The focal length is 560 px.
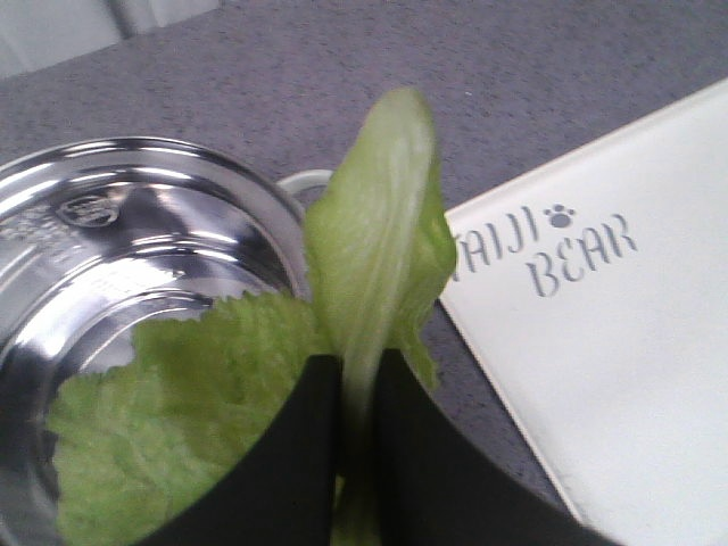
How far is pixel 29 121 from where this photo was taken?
1.616 ft

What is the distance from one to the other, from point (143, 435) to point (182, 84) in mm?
427

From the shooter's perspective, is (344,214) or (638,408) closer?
(344,214)

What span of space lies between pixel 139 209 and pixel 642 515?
33.6 cm

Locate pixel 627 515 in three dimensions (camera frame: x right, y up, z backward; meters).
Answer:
(0.157, -0.151, -0.320)

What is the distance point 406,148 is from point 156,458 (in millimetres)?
91

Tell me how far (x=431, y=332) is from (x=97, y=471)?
0.883 feet

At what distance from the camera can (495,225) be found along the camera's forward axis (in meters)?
0.41

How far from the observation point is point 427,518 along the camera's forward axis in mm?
62

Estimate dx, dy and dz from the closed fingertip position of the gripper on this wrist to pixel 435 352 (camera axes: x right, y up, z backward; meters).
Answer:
(0.057, -0.039, -0.255)

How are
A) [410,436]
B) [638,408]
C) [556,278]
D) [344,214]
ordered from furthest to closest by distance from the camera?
[556,278]
[638,408]
[344,214]
[410,436]

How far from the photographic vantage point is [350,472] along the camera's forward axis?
0.360 ft

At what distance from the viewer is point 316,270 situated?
125mm

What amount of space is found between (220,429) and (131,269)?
0.25 metres

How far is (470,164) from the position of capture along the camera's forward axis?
0.44m

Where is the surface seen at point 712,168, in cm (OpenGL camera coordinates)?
(26.3, 5.8, -41.2)

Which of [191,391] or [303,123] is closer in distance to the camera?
[191,391]

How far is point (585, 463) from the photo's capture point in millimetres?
335

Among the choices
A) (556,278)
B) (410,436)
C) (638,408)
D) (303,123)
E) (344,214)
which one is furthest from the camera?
(303,123)

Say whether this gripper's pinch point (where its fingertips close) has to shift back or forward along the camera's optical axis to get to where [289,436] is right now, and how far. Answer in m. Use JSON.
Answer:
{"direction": "back", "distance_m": 0.037}

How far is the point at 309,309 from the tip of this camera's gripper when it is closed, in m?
0.02

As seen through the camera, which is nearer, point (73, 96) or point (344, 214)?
point (344, 214)

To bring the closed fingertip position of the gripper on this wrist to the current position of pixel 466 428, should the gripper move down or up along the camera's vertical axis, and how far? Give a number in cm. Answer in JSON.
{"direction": "down", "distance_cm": 8.2}

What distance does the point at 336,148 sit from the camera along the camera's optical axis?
455 millimetres

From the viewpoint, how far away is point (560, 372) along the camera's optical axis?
35.9 centimetres

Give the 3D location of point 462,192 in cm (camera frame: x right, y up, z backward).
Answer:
(8.5, 4.2, -42.5)
